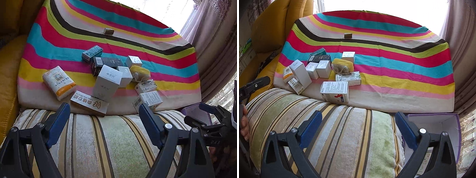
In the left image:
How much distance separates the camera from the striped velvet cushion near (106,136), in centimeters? 14.0cm
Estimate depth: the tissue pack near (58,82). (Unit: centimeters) 20.8cm
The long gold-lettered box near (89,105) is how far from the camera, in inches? 8.2in
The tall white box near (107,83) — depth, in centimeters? 18.4cm
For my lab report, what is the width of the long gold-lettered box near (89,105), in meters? 0.033m
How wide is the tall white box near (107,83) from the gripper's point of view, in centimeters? 4.1cm
